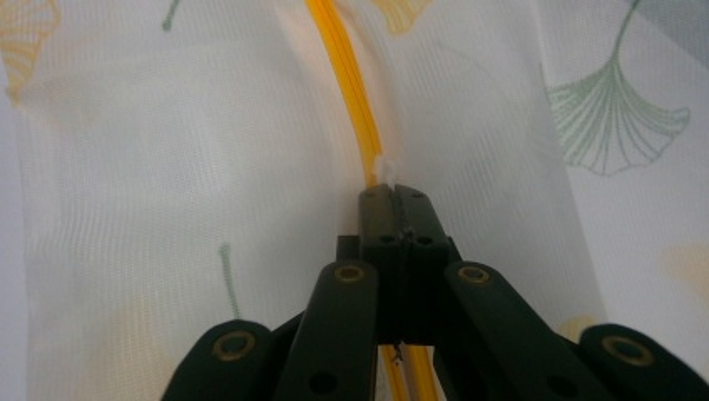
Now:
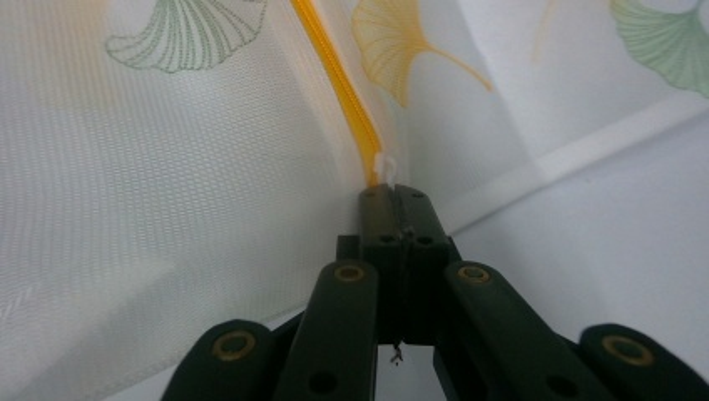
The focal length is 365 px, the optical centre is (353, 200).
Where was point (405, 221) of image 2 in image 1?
on the gripper
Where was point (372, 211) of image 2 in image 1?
on the gripper
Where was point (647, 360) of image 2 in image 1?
on the gripper
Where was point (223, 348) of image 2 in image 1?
on the gripper
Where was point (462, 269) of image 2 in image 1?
on the gripper
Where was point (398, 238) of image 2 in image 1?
on the gripper
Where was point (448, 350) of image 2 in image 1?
on the gripper
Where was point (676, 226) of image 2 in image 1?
out of view
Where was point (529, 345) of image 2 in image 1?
on the gripper
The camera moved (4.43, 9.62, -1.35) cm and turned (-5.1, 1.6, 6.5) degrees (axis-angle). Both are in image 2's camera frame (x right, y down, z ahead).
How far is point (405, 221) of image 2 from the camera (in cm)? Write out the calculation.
Same point in image 1: it moves with the camera, so can't triangulate
Estimated depth ≈ 8.6 cm
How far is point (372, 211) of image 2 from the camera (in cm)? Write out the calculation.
Same point in image 1: it moves with the camera, so can't triangulate
Estimated depth ≈ 8.9 cm
